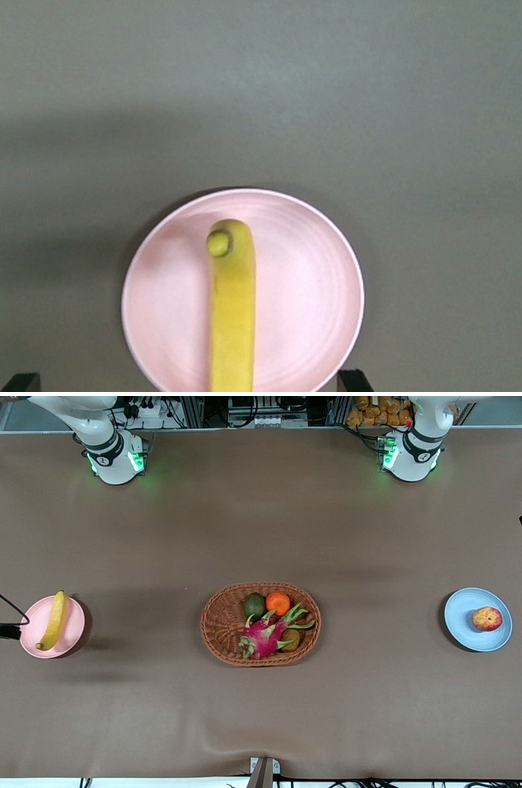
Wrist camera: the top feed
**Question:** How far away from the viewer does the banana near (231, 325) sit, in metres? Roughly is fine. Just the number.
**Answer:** 0.36

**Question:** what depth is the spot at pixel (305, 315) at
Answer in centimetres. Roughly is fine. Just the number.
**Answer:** 42

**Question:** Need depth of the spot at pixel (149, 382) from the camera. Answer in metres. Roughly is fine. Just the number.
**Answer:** 0.42

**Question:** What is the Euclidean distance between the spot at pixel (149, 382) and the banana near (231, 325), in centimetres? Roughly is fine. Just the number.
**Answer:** 12

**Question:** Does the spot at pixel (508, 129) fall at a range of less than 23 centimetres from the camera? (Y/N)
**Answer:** N

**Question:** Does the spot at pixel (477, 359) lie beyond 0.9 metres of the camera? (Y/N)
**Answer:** N

